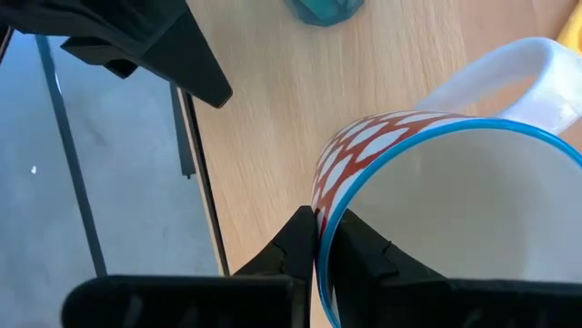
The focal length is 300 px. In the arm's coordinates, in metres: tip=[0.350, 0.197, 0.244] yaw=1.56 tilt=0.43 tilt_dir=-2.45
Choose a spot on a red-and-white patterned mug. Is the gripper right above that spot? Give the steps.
Red-and-white patterned mug: at (471, 179)
Where the gripper would land: (349, 189)
Error right in the picture ≈ 0.057 m
Error up in the picture ≈ 0.014 m
Picture right, in the arm's axes = (cos(yaw), sin(yaw)) = (cos(1.56), sin(1.56)) = (0.011, 1.000)
Picture up, in the arm's axes = (-sin(yaw), cos(yaw)) = (-1.000, 0.011)
Move = error right * picture right + error up * picture up = 0.057 * (0.011, 1.000) + 0.014 * (-1.000, 0.011) = (-0.013, 0.057) m
New position = tip + move = (0.350, 0.197) + (-0.013, 0.057) = (0.337, 0.254) m
Distance to move = sqrt((-0.013)^2 + 0.057^2) = 0.058 m
Lined up (within 0.02 m)? 0.058 >= 0.02, so no
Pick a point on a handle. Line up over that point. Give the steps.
Handle: at (546, 108)
Where the gripper would land: (349, 189)
Error right in the picture ≈ 0.075 m
Error up in the picture ≈ 0.039 m
Picture right, in the arm's axes = (cos(yaw), sin(yaw)) = (cos(1.56), sin(1.56)) = (0.011, 1.000)
Picture up, in the arm's axes = (-sin(yaw), cos(yaw)) = (-1.000, 0.011)
Move = error right * picture right + error up * picture up = 0.075 * (0.011, 1.000) + 0.039 * (-1.000, 0.011) = (-0.038, 0.075) m
New position = tip + move = (0.350, 0.197) + (-0.038, 0.075) = (0.312, 0.272) m
Distance to move = sqrt((-0.038)^2 + 0.075^2) = 0.084 m
Already lined up (within 0.02 m)? 0.084 >= 0.02, so no
